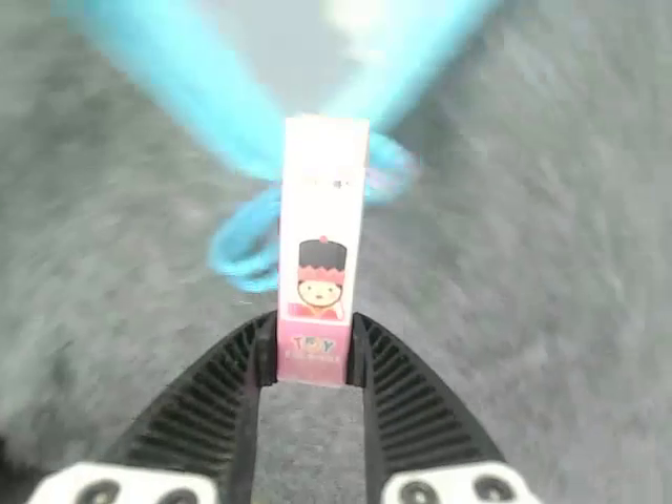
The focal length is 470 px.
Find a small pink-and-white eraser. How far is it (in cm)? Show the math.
Position in the image: (322, 232)
Endpoints: (311, 383), (328, 118)
Size in the image = √((328 - 311)² + (383 - 118)²) = 266 px
True size ≈ 6.7 cm
Depth = focal length · true size / size in the image = 470 · 6.7 / 266 = 11.8 cm
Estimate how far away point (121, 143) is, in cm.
20.3
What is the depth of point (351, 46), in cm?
20.5
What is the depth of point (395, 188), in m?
0.219
